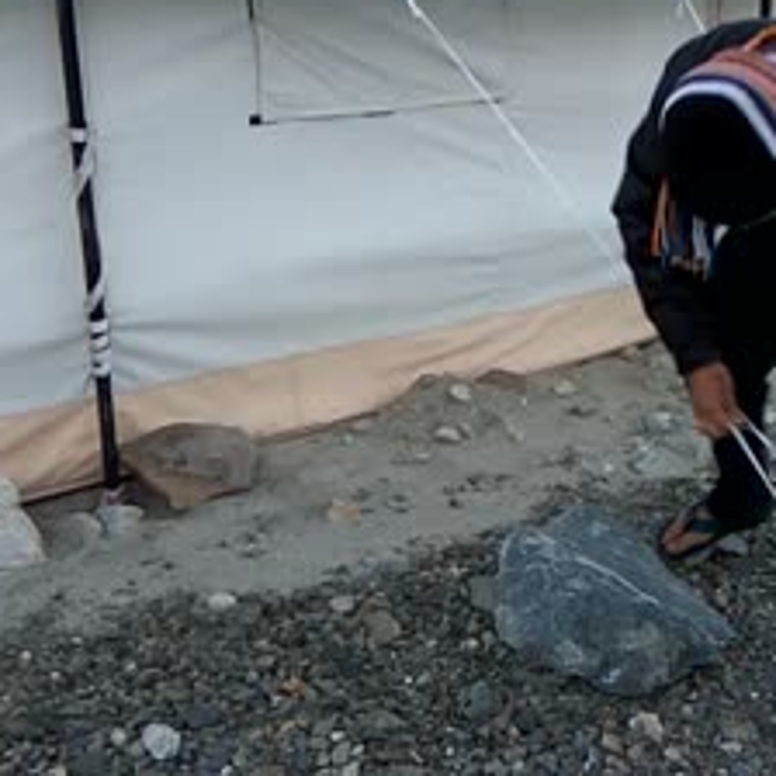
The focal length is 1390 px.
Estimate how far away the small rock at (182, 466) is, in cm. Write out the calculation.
Endpoints: (134, 476), (256, 439)
Real size: about 33.7 cm
Size in pixels = sqrt((256 - 134)^2 + (476 - 439)^2) = 127 px
Distance = focal length * real size / size in pixels = 1390 * 33.7 / 127 = 368.8 cm
